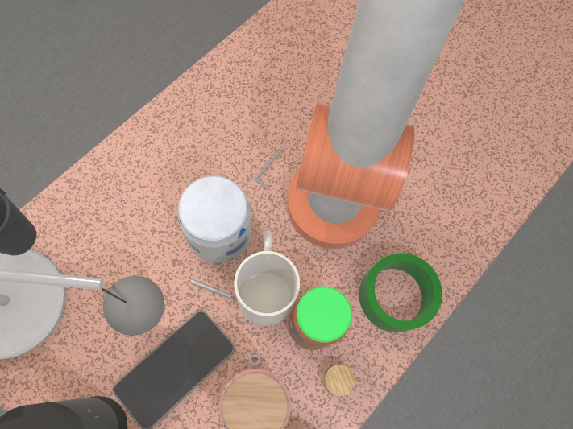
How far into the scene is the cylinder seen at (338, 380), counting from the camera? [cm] 58.6 cm
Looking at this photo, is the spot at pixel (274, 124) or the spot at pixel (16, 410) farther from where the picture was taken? The spot at pixel (274, 124)
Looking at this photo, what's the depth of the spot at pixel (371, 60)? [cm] 38.6 cm
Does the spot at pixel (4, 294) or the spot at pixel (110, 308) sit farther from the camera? The spot at pixel (4, 294)
